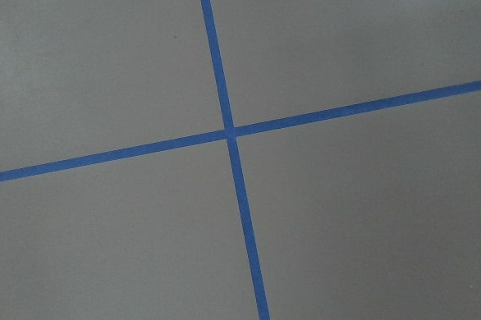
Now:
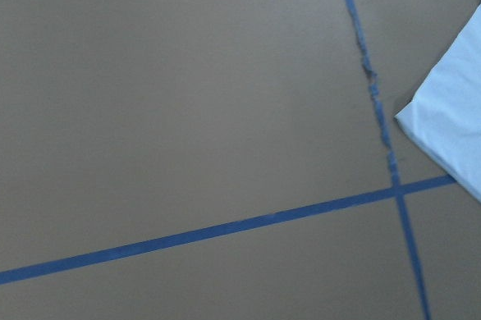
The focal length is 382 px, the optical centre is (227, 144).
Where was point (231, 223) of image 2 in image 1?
[447, 89]
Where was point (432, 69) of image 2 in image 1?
out of view
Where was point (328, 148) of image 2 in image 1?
out of view
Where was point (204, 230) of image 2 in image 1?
[421, 95]
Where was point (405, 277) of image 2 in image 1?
out of view
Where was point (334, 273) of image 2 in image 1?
out of view
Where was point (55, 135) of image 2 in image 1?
[284, 14]
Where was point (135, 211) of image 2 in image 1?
[357, 77]
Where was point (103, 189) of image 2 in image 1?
[328, 59]
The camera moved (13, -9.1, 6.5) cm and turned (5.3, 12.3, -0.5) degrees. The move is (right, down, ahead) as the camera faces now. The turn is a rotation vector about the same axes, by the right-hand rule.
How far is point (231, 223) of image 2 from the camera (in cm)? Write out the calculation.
Match in image 1: (447, 89)
Lens distortion: small
With the camera's turn undone = (447, 89) rotated by (-5.3, -12.3, 0.5) degrees = (347, 130)
Parallax in x = 347 - 231 = 116 px
Pixels from centre = 347 - 227 = 120 px
Depth = (focal length * move right - pixels from centre * move ahead) / parallax = (382 * 13 - 120 * 6.5) / 116 = (4966 - 780) / 116 = 4186 / 116 = 36.1 cm
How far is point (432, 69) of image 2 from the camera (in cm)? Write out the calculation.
Match in image 1: out of view, so can't triangulate
Depth: about 42.8 cm
